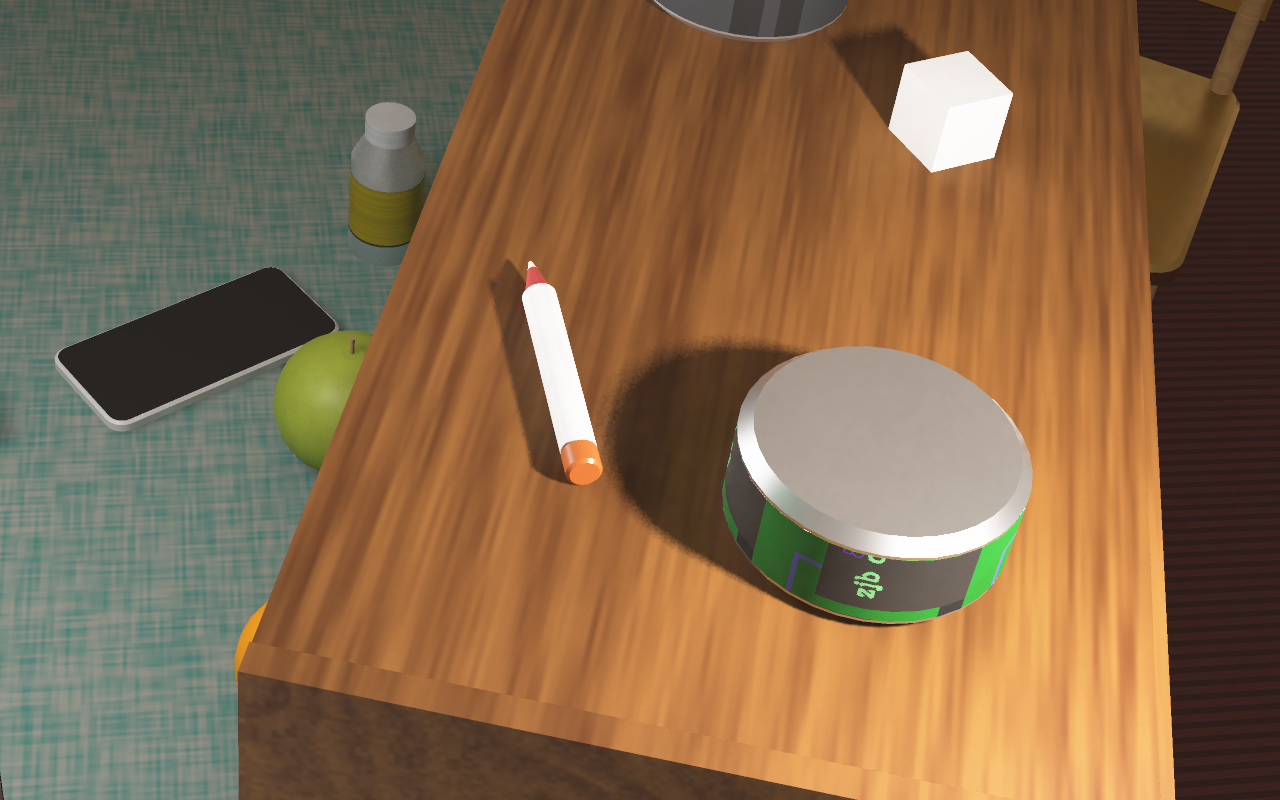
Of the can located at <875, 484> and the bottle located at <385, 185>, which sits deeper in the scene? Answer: The bottle.
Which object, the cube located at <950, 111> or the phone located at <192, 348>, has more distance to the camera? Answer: The phone.
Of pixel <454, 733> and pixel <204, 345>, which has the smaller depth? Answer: Pixel <454, 733>.
